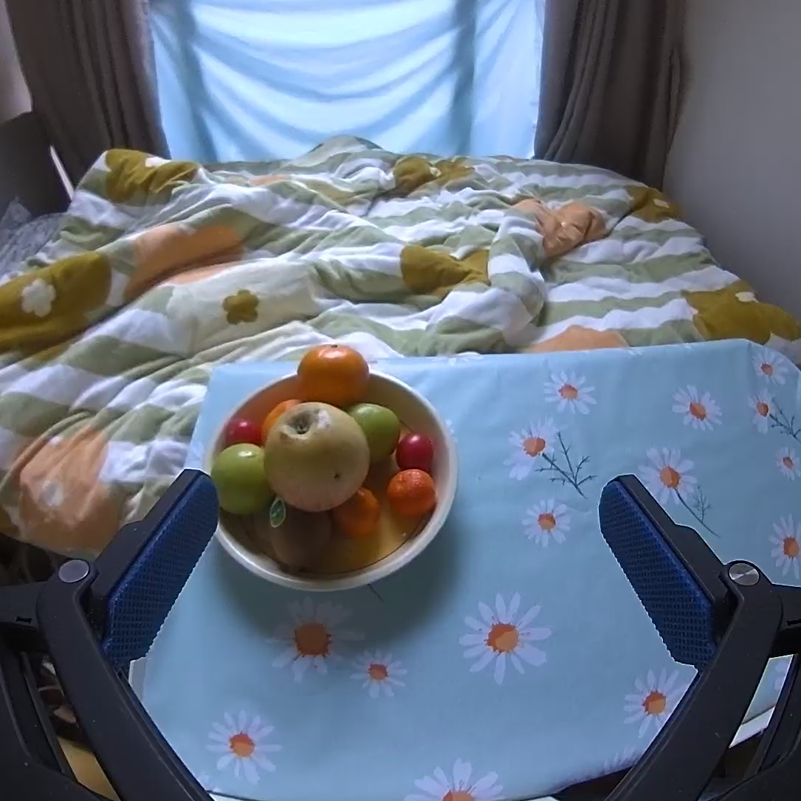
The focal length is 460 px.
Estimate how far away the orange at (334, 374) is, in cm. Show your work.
Real size ~ 5.6 cm
Opposite edges: (298, 368), (367, 381)
Size in pixels = sqrt((367 - 298)**2 + (381 - 368)**2) = 70 px
Depth = focal length * real size / size in pixels = 460 * 5.6 / 70 = 36.8 cm
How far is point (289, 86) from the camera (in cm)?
129.8
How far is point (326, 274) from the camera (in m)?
0.809
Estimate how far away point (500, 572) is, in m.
0.302
